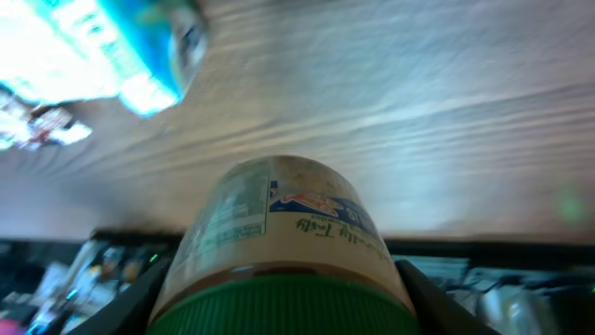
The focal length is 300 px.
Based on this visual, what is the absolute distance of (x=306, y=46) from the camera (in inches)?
6.10

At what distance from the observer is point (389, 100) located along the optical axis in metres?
0.175

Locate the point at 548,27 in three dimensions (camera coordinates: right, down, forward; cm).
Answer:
(10.9, -6.0, 12.8)

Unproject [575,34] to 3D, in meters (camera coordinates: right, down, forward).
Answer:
(0.121, -0.057, 0.129)

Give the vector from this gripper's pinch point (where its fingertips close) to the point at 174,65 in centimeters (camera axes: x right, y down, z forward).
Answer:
(-5.0, -7.7, 3.0)

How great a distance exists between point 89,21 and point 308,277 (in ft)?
0.355

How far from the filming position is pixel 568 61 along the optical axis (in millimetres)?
139

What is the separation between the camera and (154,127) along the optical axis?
23.4cm

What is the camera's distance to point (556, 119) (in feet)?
0.546

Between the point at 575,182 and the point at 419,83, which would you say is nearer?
the point at 419,83

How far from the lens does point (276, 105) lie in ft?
0.632

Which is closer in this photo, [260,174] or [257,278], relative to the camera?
[257,278]

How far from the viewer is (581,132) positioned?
17.1cm

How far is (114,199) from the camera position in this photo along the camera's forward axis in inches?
14.61

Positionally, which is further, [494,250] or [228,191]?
[494,250]

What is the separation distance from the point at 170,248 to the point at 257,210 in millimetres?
402

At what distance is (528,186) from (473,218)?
59mm

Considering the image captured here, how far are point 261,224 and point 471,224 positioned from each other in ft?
0.879

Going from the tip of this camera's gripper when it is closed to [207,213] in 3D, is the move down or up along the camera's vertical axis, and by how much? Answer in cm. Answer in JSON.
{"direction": "up", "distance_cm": 2.1}

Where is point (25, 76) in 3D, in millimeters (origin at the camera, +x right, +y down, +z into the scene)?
(-155, -52, 172)

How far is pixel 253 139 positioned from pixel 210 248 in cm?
15.7

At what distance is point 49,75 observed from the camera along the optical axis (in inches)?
6.65

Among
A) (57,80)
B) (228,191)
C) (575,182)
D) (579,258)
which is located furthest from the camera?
(579,258)

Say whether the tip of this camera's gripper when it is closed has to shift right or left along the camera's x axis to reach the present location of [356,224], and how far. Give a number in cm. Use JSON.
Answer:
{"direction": "right", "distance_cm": 1.7}

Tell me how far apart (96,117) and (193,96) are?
0.321ft

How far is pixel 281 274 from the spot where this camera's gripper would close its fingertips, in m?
0.034

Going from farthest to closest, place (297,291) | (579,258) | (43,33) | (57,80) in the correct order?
1. (579,258)
2. (57,80)
3. (43,33)
4. (297,291)
